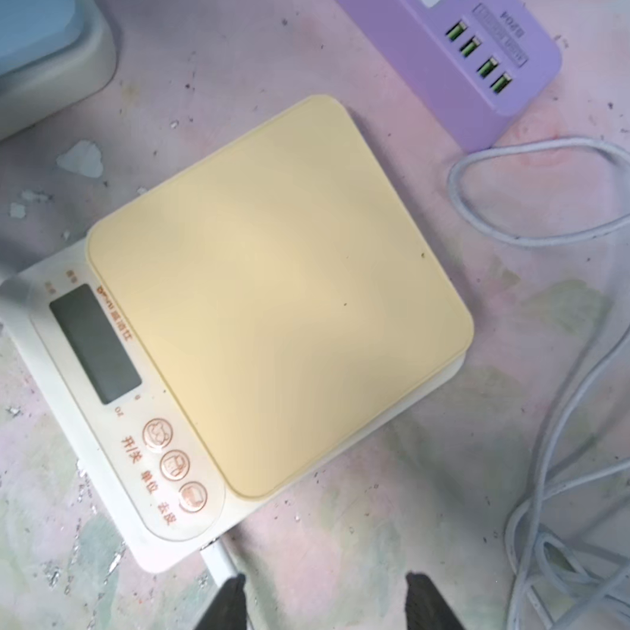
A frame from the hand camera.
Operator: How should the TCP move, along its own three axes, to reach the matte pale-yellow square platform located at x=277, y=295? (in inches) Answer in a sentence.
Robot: Move the gripper 0.7 in left, 1.4 in up and 4.0 in forward.
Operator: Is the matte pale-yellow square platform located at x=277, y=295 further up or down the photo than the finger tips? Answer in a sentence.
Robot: In the photo, the matte pale-yellow square platform located at x=277, y=295 appears further up.
